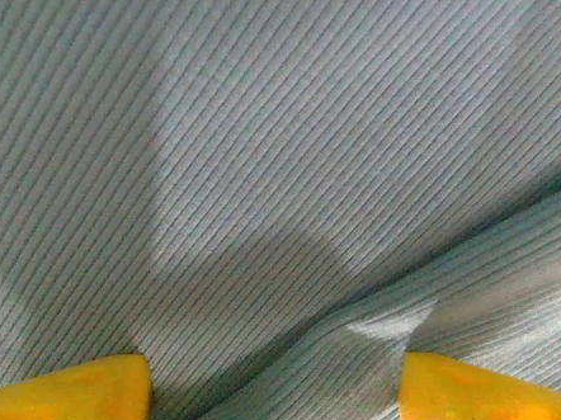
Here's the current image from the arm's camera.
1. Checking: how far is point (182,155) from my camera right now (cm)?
7.0 centimetres
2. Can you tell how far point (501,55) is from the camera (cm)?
6.9 centimetres
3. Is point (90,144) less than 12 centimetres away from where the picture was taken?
yes
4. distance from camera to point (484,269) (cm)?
8.4 centimetres
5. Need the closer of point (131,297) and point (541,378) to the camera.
point (131,297)
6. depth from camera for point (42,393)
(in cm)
7.3 centimetres
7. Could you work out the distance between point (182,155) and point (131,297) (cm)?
2.7 centimetres
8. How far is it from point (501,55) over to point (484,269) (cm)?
3.5 centimetres
